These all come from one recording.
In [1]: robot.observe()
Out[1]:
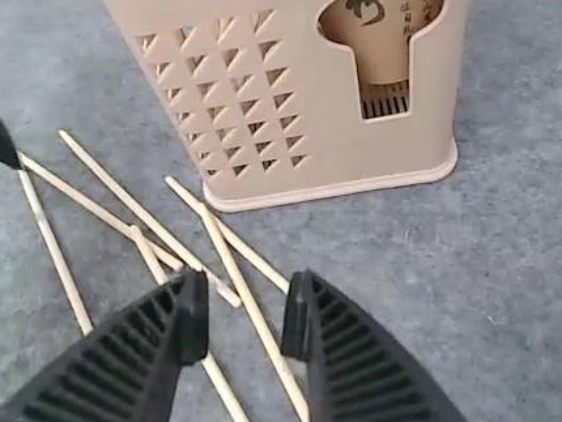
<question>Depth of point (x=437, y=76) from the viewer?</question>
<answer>26.0 cm.</answer>
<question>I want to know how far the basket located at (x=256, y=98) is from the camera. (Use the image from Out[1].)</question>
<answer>26.3 cm.</answer>
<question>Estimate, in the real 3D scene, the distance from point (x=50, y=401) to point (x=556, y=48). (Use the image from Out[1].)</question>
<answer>34.9 cm.</answer>
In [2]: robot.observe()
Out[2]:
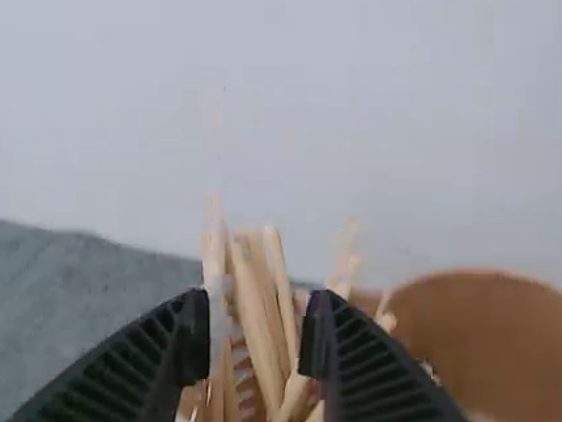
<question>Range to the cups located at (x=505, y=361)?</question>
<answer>24.3 cm.</answer>
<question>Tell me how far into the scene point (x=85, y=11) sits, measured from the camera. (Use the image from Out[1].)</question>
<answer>47.1 cm.</answer>
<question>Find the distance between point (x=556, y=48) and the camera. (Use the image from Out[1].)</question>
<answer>35.0 cm.</answer>
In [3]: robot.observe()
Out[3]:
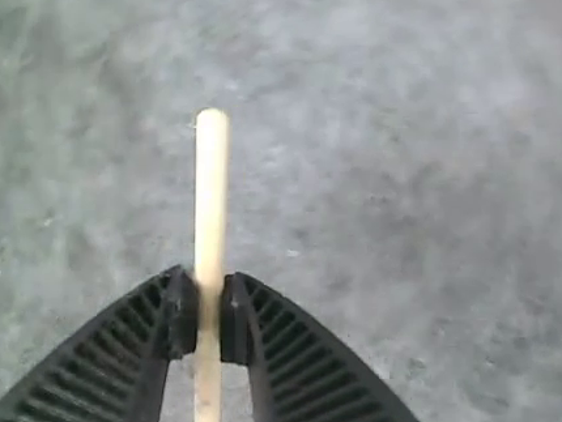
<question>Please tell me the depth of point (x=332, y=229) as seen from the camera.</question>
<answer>19.1 cm.</answer>
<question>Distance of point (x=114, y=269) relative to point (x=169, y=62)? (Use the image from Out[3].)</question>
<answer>7.0 cm.</answer>
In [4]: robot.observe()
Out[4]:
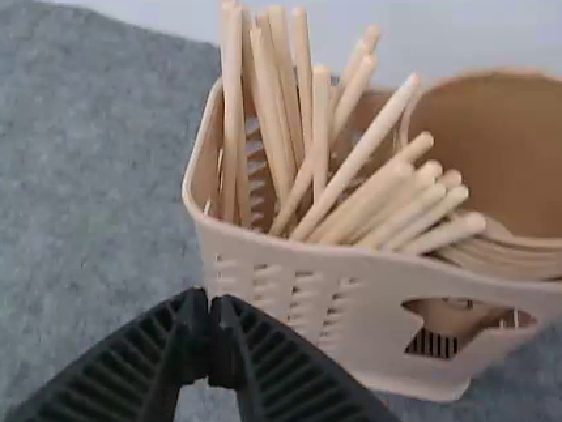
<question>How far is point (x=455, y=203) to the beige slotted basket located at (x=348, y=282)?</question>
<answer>5.3 cm.</answer>
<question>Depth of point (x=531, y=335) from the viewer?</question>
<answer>23.5 cm.</answer>
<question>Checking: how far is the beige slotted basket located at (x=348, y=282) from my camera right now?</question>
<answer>21.4 cm.</answer>
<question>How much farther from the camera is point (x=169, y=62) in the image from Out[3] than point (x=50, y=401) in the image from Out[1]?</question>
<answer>10.1 cm.</answer>
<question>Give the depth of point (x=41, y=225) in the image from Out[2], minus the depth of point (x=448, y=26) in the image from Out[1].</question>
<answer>27.2 cm.</answer>
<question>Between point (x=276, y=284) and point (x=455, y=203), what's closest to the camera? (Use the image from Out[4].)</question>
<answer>Point (x=455, y=203).</answer>
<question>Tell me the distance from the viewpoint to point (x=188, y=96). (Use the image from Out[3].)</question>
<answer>19.0 cm.</answer>
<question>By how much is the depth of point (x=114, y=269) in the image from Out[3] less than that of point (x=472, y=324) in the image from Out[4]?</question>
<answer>5.2 cm.</answer>
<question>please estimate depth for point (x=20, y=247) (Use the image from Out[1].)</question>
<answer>35.1 cm.</answer>
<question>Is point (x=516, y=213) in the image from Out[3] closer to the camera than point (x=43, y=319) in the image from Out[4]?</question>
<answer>Yes.</answer>
